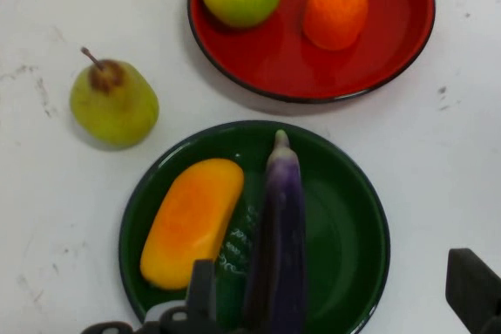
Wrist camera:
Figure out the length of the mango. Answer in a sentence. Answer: I'd guess 11.8 cm.
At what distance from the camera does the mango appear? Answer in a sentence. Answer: Its depth is about 42.0 cm.
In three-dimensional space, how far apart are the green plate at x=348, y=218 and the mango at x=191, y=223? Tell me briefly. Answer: Around 13.9 cm.
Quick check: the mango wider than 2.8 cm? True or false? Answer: true
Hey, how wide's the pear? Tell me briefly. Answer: Maybe 7.7 cm.
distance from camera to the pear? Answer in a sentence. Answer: That's 44.3 cm.
